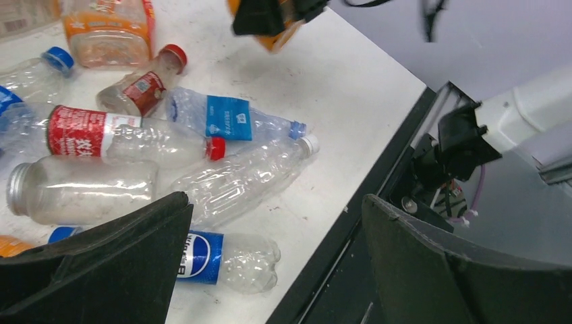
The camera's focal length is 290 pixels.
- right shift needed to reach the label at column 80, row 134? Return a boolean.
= false
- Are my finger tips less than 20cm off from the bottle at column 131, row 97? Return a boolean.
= false
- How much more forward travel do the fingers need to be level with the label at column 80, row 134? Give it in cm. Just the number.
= 13.0
